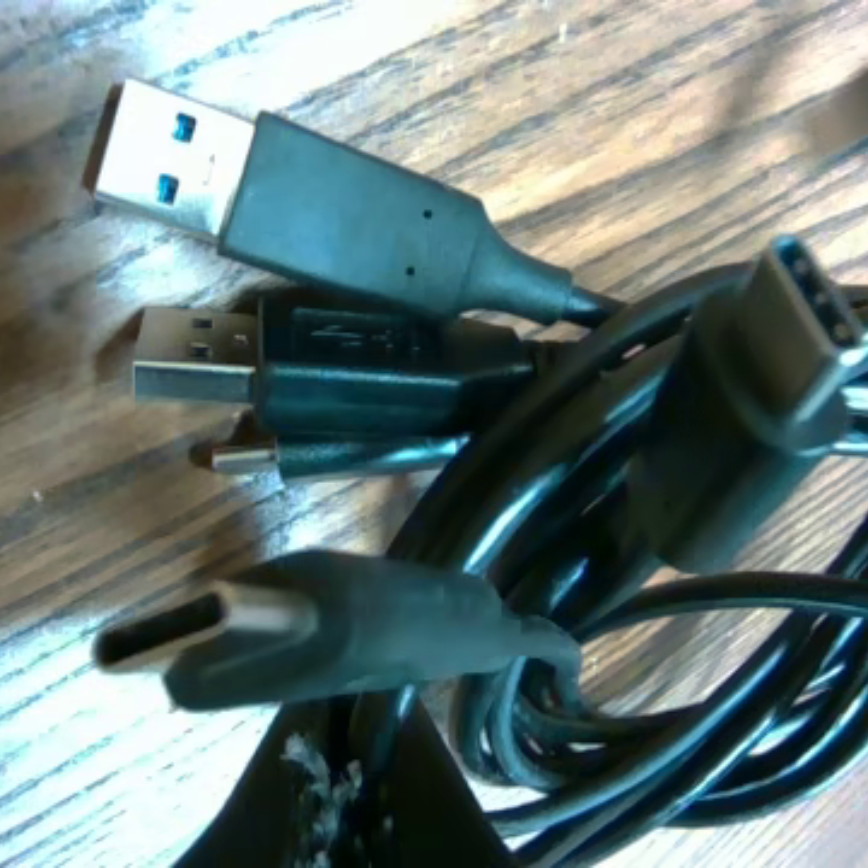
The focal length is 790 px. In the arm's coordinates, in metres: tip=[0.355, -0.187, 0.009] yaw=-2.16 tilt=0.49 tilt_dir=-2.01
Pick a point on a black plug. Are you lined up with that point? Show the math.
Black plug: at (748, 411)
Where the gripper would land: (297, 625)
Error right in the picture ≈ 0.026 m
Error up in the picture ≈ 0.042 m
Picture right, in the arm's axes = (cos(yaw), sin(yaw)) = (cos(-2.16), sin(-2.16)) = (-0.556, -0.831)
Picture up, in the arm's axes = (-sin(yaw), cos(yaw)) = (0.831, -0.556)
Move = error right · picture right + error up · picture up = 0.026 · (-0.556, -0.831) + 0.042 · (0.831, -0.556) = (0.020, -0.045) m
New position = tip + move = (0.355, -0.187) + (0.020, -0.045) = (0.375, -0.232) m
Distance to move = √(0.020² + (-0.045)²) = 0.049 m
Lined up (within 0.02 m)? 0.049 ≥ 0.02, so no
